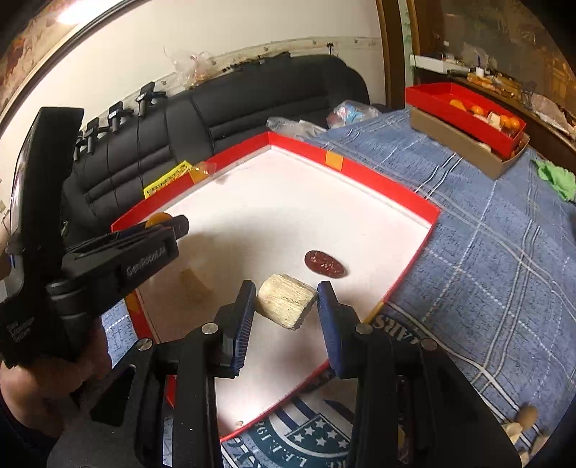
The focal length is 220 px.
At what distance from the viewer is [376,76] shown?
1.110 meters

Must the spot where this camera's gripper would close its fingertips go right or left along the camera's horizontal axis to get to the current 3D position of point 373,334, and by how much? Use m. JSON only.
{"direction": "right", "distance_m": 0.032}

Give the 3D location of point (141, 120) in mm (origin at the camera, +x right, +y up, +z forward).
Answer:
(-705, 564, 815)

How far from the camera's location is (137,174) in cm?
89.7

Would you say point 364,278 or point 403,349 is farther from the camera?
point 364,278

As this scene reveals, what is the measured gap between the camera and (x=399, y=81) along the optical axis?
961mm

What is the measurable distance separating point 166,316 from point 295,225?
14.8 centimetres

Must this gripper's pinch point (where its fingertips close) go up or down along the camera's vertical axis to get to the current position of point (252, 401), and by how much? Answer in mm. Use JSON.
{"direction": "down", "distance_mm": 76}

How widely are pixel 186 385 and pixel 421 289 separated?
175 millimetres

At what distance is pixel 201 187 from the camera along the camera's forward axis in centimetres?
28.2

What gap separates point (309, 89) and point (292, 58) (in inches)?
8.54

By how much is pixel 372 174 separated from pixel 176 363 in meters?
0.232

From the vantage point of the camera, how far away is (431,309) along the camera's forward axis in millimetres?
139

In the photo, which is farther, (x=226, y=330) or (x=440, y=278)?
(x=440, y=278)

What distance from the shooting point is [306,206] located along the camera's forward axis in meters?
0.230

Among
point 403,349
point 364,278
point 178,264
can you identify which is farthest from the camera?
point 178,264

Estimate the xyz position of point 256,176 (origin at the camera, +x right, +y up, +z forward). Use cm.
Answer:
(-3.7, 7.7, 28.1)

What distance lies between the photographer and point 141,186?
91.3 centimetres

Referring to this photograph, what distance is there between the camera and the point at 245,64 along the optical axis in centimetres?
90.9

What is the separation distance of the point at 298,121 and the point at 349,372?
1.107 m

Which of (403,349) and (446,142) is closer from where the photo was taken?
(403,349)

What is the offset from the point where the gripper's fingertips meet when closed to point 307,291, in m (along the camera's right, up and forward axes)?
(0.011, 0.007, -0.018)

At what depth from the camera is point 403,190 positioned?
195 mm

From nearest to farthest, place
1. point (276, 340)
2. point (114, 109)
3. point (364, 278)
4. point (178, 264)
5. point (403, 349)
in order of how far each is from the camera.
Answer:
1. point (403, 349)
2. point (276, 340)
3. point (364, 278)
4. point (178, 264)
5. point (114, 109)

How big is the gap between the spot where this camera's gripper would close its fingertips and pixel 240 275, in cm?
6.8

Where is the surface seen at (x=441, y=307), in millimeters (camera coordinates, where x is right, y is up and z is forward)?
(125, -58, 137)

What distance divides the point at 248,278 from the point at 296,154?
0.191 metres
